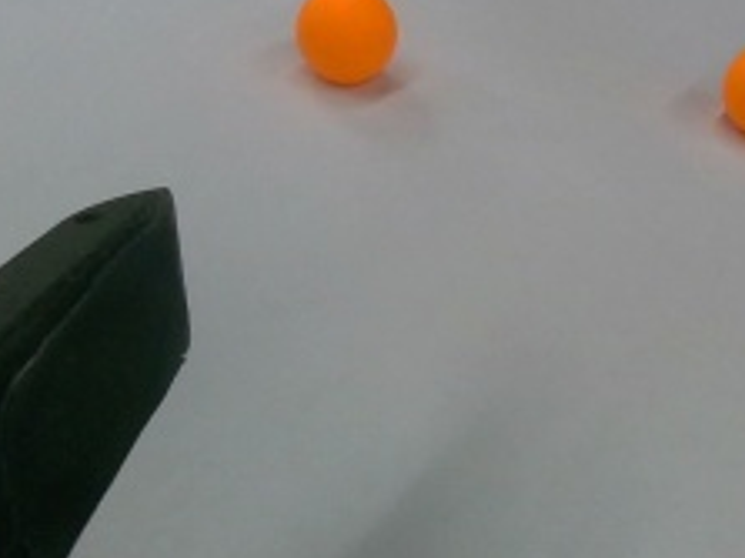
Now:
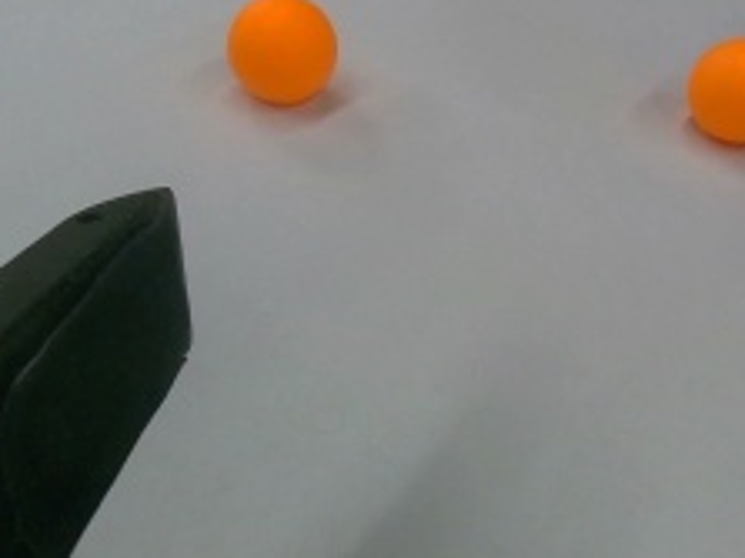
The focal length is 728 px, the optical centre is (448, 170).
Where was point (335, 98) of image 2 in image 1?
[392, 81]
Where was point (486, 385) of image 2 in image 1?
[536, 338]
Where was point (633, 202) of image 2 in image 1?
[669, 187]
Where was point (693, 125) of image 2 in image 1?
[726, 121]
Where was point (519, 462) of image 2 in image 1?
[567, 404]
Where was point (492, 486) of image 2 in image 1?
[544, 423]
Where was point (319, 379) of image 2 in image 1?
[385, 324]
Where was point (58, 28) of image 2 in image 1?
[134, 9]
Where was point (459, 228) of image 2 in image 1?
[509, 202]
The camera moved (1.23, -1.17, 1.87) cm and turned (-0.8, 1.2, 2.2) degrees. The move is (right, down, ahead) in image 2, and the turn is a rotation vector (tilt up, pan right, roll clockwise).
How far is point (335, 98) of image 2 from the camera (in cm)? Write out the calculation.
In image 1: (392, 81)
Lens distortion: small
Corrected for the turn = (392, 81) rotated by (0.8, -1.2, -2.2) degrees = (373, 73)
Shift in x = 373 - 335 = 38 px
Pixels from centre = 373 - 448 = -75 px
Depth = (focal length · move right - pixels from centre · move ahead) / shift = (728 · 1.23 - (-75) · 1.87) / 38 = (895.44 - (-140.25)) / 38 = 1035.69 / 38 = 27.3 cm
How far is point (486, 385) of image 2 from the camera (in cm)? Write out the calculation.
In image 1: (536, 338)
Lens distortion: small
Corrected for the turn = (536, 338) rotated by (0.8, -1.2, -2.2) degrees = (526, 324)
Shift in y = 324 - 385 = -61 px
Pixels from centre = 324 - 170 = 154 px
Depth = (focal length · move down - pixels from centre · move ahead) / shift = (728 · (-1.17) - 154 · 1.87) / (-61) = (-851.76 - 287.98) / (-61) = -1139.74 / (-61) = 18.7 cm
